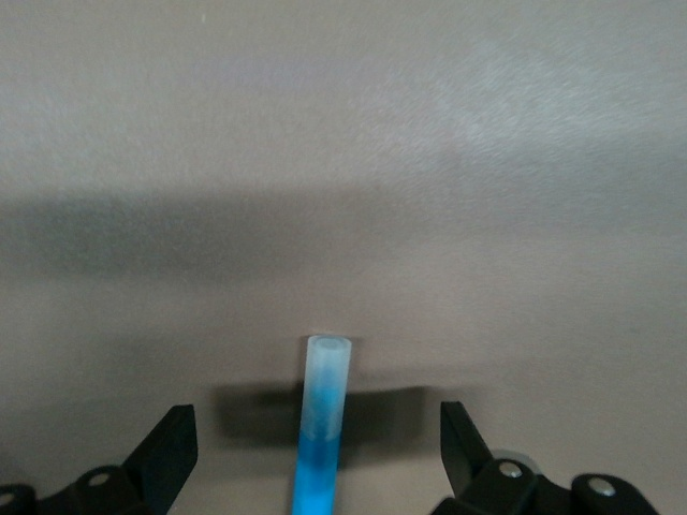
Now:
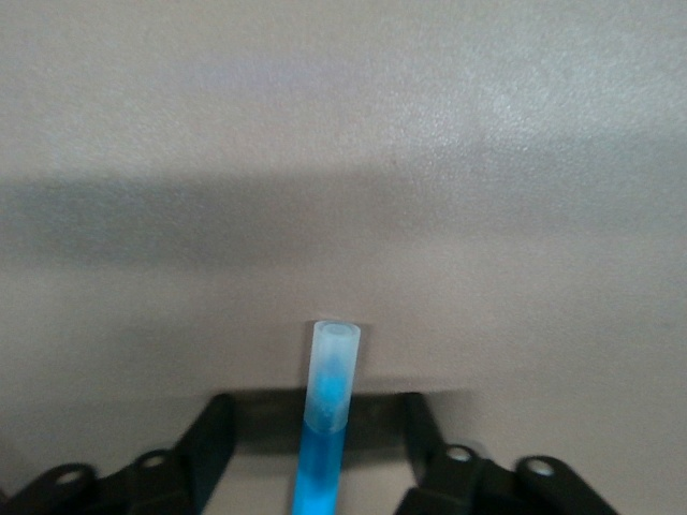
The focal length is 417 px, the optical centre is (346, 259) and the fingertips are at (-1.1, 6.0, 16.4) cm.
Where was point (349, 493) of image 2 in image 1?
[346, 493]
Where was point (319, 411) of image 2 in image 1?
[314, 420]
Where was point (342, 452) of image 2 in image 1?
[339, 454]
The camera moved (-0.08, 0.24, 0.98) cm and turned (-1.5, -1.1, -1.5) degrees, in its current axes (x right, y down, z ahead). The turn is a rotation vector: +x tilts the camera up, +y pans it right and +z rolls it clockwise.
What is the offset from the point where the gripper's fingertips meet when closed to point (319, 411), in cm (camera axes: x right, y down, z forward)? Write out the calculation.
Match in image 1: (314, 420)
Lens distortion: small
With the camera's turn undone = (314, 420) rotated by (1.5, 1.1, 1.5) degrees = (318, 407)
Parallax in y = 407 - 411 = -4 px, too small to triangulate
Depth ≈ 13.5 cm
Right of the camera = (x - centre x) × depth / focal length = (319 - 346) × 13.5 / 417 = -0.9 cm
Down from the camera = (y - centre y) × depth / focal length = (411 - 259) × 13.5 / 417 = 4.9 cm
From the fingertips = (right, down, depth) - fingertips = (-0.9, 4.9, 13.5) - (-1.1, 6.0, 16.4) = (0.2, -1.1, -2.9) cm
Between the fingers? maybe
